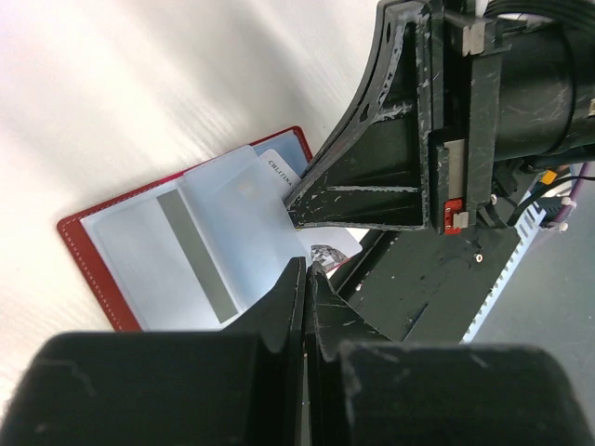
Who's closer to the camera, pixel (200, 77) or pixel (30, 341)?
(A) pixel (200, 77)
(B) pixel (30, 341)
B

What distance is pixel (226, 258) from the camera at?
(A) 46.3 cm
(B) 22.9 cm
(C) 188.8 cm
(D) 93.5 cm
B

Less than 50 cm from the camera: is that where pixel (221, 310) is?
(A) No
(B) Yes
B

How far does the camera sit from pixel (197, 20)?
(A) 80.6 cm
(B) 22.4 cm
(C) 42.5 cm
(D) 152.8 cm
B

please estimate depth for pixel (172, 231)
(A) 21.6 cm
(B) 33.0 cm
A

